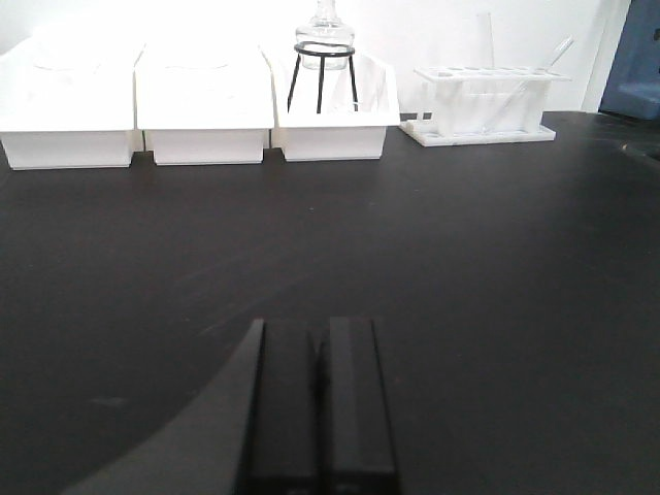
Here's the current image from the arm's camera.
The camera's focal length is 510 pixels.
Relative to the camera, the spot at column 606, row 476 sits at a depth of 273mm.
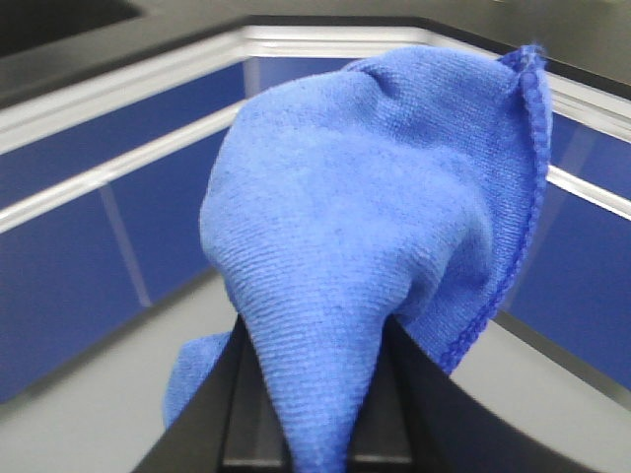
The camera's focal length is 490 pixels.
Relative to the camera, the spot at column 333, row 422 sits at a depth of 79mm.
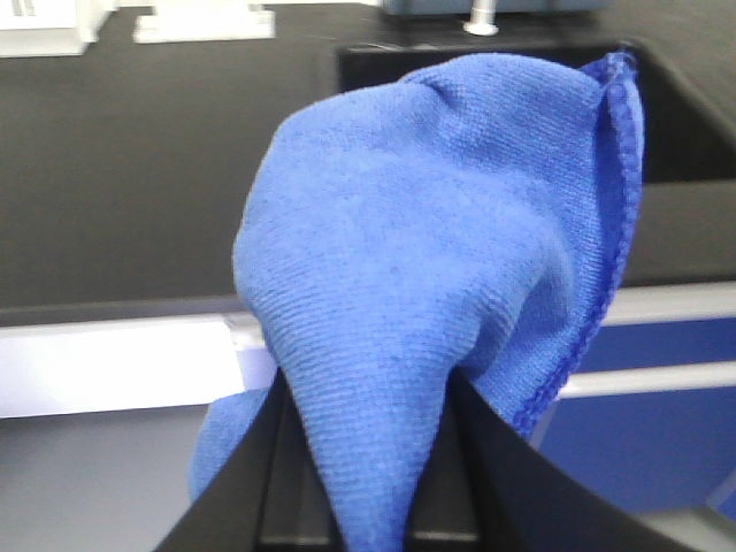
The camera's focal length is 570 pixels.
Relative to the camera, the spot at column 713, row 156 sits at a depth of 728mm.
